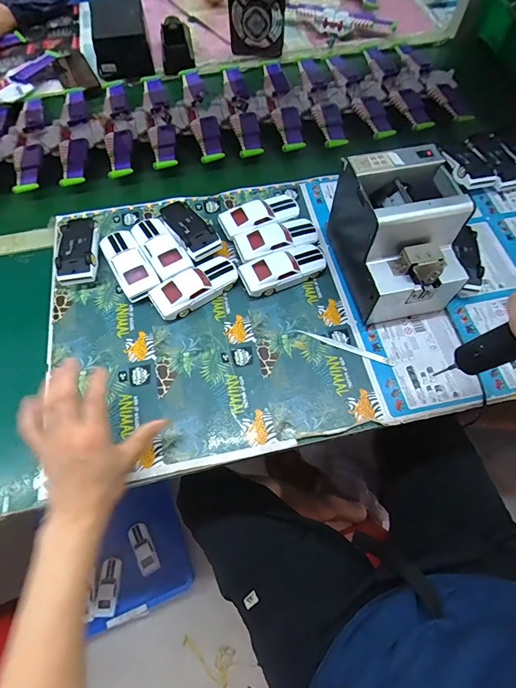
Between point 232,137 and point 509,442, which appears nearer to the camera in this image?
point 232,137

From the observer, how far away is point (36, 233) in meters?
0.60

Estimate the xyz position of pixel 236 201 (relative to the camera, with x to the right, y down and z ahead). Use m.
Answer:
(-0.039, -0.252, 0.634)

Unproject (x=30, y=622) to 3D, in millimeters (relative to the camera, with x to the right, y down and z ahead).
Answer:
(-189, 231, 297)

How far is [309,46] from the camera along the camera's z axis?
2.928ft

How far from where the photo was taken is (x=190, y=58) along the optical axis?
824mm

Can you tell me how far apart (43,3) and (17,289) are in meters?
0.89

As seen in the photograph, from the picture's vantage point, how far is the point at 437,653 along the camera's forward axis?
0.37m

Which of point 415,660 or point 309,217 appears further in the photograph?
point 309,217

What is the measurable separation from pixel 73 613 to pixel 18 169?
69.8cm

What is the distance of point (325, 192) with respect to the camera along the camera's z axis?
64.2cm

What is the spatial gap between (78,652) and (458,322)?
572 mm

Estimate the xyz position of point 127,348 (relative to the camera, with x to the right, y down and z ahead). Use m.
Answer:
(-0.185, 0.006, 0.505)

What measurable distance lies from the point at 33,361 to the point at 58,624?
33.7 cm

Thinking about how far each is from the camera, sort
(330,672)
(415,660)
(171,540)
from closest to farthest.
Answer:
(415,660)
(330,672)
(171,540)

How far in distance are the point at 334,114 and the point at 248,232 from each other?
37.0 centimetres

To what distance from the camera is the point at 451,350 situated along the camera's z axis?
19.45 inches

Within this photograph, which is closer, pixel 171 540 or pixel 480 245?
pixel 480 245

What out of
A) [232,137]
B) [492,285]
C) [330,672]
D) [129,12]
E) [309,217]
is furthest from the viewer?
[129,12]

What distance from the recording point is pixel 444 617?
1.372ft

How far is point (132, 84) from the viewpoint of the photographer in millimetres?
811

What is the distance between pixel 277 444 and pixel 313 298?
22.7 centimetres

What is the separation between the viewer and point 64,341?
1.674 ft
